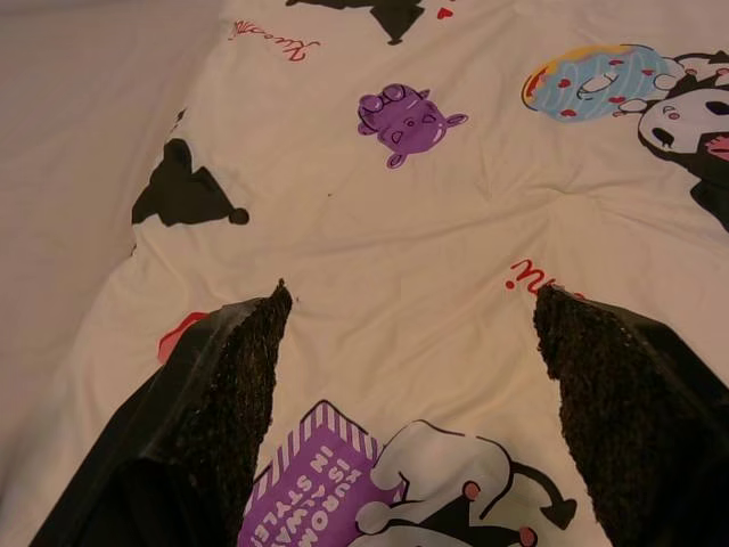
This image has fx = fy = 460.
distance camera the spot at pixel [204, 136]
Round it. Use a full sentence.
From the viewpoint of this photo, the spot at pixel [204, 136] is 20 inches away.
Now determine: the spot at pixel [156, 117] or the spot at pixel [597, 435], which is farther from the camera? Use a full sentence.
Of the spot at pixel [156, 117] and the spot at pixel [597, 435], the camera is farther from the spot at pixel [156, 117].
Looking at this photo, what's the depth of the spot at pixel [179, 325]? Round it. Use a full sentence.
The range from the camera to the spot at pixel [179, 325] is 15 inches.
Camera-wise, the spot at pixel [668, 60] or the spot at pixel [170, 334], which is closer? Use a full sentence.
Checking the spot at pixel [668, 60] against the spot at pixel [170, 334], the one with less depth is the spot at pixel [170, 334].
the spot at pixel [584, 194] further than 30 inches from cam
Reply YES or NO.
NO
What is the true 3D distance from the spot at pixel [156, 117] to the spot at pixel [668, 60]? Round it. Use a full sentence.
As the crow flies, the spot at pixel [156, 117] to the spot at pixel [668, 60] is 24 inches.
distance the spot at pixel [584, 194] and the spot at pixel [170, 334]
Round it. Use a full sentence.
Taking depth into account, the spot at pixel [584, 194] and the spot at pixel [170, 334] are 14 inches apart.
